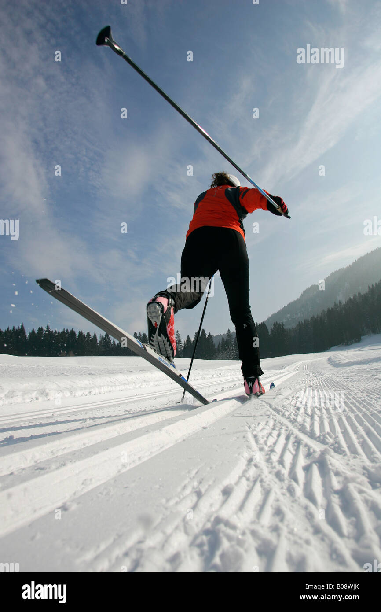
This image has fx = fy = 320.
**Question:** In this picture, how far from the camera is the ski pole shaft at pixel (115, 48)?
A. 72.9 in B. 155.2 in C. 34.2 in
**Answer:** A

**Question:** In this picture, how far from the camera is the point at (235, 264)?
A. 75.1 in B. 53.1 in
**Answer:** A

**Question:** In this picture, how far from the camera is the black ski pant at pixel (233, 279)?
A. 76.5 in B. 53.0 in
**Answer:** A

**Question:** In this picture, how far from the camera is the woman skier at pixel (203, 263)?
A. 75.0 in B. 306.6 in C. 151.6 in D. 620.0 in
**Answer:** A

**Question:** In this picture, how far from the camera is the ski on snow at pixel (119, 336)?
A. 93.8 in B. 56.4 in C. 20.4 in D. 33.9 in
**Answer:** B

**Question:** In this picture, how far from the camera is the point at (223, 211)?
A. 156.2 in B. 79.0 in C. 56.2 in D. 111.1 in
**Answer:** B

